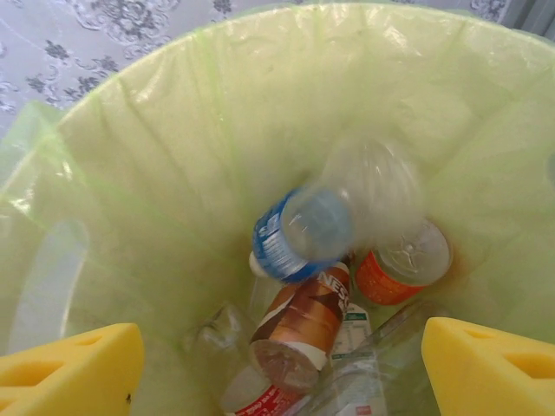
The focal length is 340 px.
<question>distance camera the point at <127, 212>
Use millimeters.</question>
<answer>191 mm.</answer>
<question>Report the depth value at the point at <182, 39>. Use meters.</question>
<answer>0.171 m.</answer>
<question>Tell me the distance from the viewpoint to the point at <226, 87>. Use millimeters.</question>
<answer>196 mm.</answer>
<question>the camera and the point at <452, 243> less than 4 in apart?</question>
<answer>No.</answer>
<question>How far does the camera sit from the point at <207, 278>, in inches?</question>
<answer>12.0 in.</answer>
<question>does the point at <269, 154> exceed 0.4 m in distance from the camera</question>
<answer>No.</answer>
